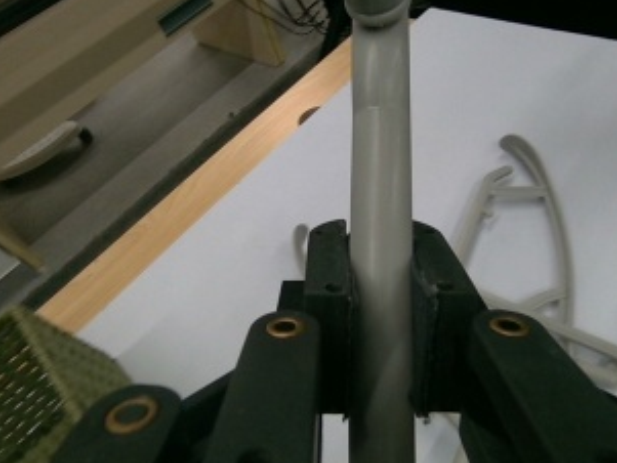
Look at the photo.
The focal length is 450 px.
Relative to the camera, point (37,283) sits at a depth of 1.43 m.
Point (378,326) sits 0.09 m from the camera.
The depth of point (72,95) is 1.32 m.
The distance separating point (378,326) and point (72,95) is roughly 1.48 m.
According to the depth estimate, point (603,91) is 0.45 m from the camera.
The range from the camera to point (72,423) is 0.39 m.
